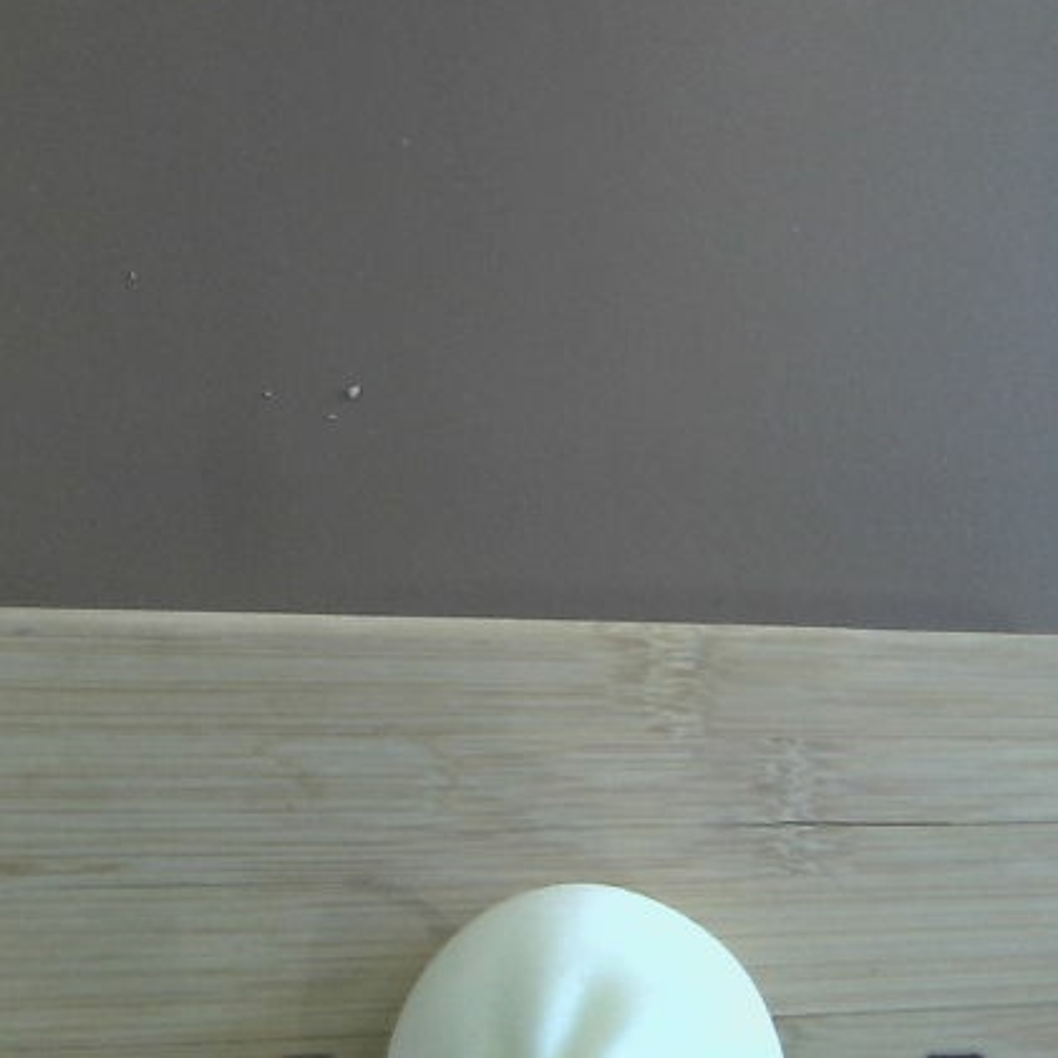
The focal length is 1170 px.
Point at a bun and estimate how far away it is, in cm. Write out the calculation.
Location: (583, 991)
Edge pixels: (424, 971), (746, 971)
Span in pixels = 746 - 424 = 322 px
Actual span ≈ 4.9 cm
Depth = focal length * actual span / span in pixels = 1170 * 4.9 / 322 = 17.8 cm
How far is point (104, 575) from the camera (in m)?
0.20
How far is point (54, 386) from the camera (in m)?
0.21
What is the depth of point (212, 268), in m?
0.22
